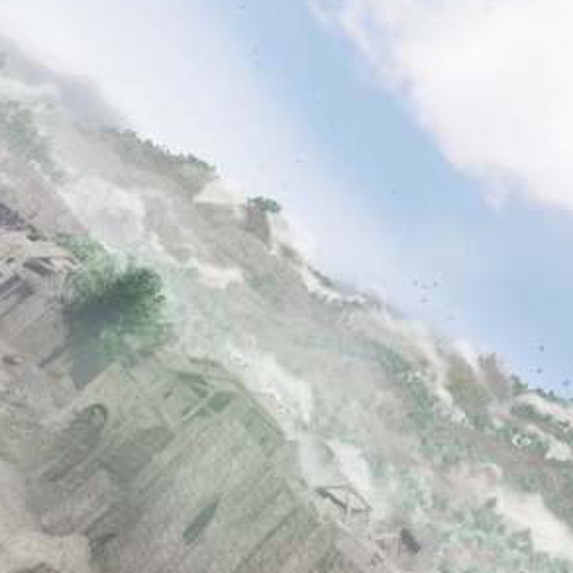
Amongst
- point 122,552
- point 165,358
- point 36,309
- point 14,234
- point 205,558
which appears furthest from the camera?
point 14,234

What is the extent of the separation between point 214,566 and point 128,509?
7859 millimetres

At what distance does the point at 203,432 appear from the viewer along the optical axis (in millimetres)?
38568

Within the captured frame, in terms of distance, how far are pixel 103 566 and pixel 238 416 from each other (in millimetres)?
20123

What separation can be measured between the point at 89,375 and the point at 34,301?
391 inches

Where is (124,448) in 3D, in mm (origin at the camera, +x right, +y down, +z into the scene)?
(-9675, 10238, 41864)

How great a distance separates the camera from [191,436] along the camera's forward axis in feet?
126

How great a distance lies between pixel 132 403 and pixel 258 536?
53.1 feet

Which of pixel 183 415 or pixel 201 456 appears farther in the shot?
pixel 183 415

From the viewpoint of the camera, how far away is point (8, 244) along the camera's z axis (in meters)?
79.3

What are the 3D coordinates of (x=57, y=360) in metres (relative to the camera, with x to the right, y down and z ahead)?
(-22.67, 7.75, 70.24)

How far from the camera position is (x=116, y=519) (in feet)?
120

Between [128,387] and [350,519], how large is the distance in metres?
32.4

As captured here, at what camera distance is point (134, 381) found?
161 feet

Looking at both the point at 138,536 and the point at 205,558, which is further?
the point at 138,536

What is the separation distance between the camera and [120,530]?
36.7m

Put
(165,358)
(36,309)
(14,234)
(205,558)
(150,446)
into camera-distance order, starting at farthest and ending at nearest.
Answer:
(14,234), (36,309), (165,358), (150,446), (205,558)

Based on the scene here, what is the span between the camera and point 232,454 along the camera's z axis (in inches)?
1415

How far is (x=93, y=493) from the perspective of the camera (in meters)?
36.2

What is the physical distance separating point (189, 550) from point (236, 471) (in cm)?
436

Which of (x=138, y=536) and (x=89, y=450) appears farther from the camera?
(x=89, y=450)

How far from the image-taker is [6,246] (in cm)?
8024

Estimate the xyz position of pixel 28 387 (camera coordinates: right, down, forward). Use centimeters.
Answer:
(-1942, 801, 5358)
